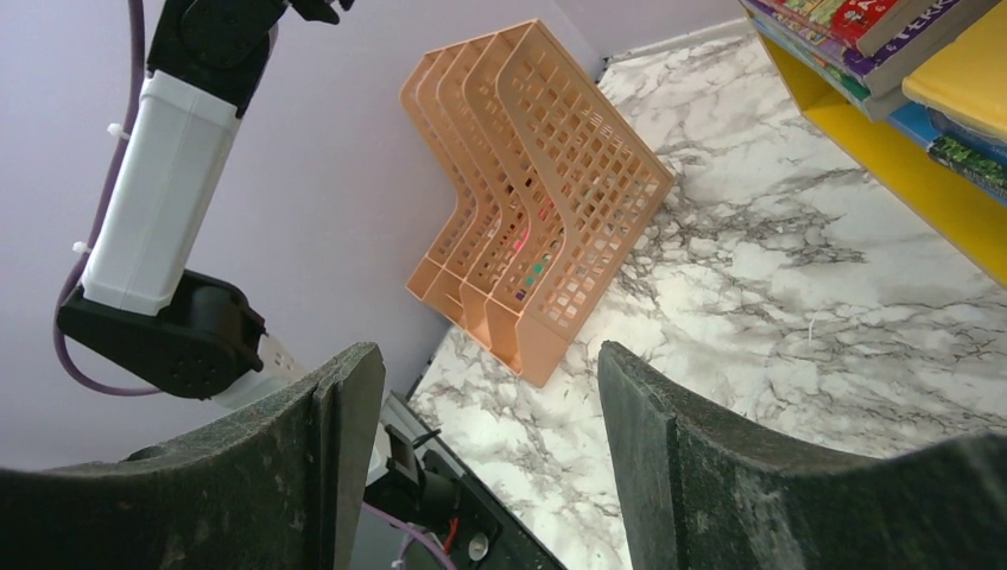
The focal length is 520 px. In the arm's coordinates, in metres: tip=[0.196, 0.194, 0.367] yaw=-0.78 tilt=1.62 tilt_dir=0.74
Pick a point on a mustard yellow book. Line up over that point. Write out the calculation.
Mustard yellow book: at (956, 83)
Going straight down, the gripper lands: below the picture
Offset right in the picture ≈ 0.175 m
Offset up in the picture ≈ 0.163 m
Picture right, in the arm's axes = (cos(yaw), sin(yaw)) = (cos(-0.78), sin(-0.78)) = (0.711, -0.703)
Picture up, in the arm's axes = (-sin(yaw), cos(yaw)) = (0.703, 0.711)
Move = offset right * picture right + offset up * picture up = 0.175 * (0.711, -0.703) + 0.163 * (0.703, 0.711) = (0.239, -0.007) m
Target = tip + move = (0.196, 0.194) + (0.239, -0.007) = (0.435, 0.187) m
Length of the move = sqrt(0.239^2 + (-0.007)^2) = 0.239 m
Lined up already (within 0.02 m)? 0.239 >= 0.02, so no
